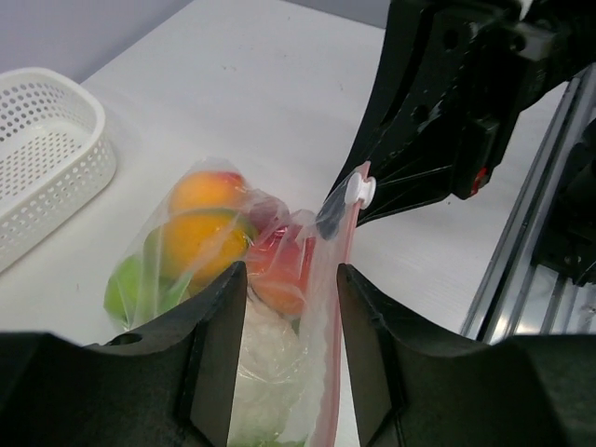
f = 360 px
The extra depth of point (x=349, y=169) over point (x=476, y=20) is 5.3 cm.
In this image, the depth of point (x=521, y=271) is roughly 40.3 cm.
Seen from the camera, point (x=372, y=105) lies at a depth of 18.8 cm.
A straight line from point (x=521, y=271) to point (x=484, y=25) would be 34.1 cm long.
